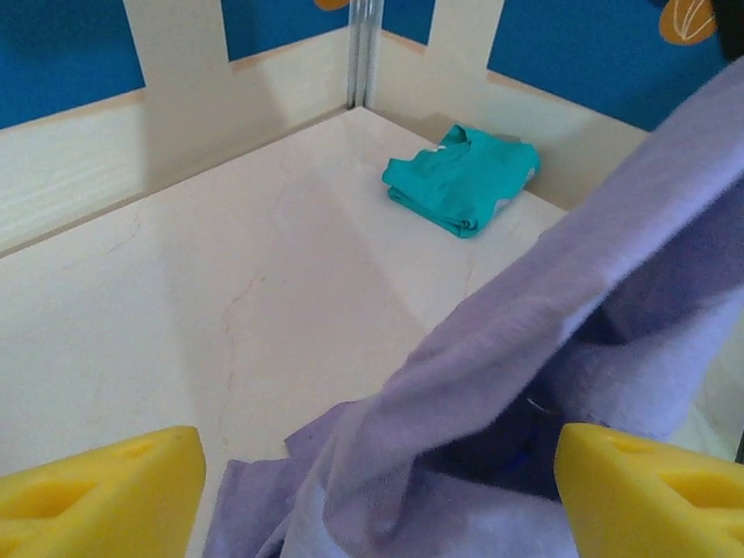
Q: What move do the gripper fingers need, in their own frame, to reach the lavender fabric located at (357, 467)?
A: 0.005 m to the left; 0.001 m down; 0.004 m back.
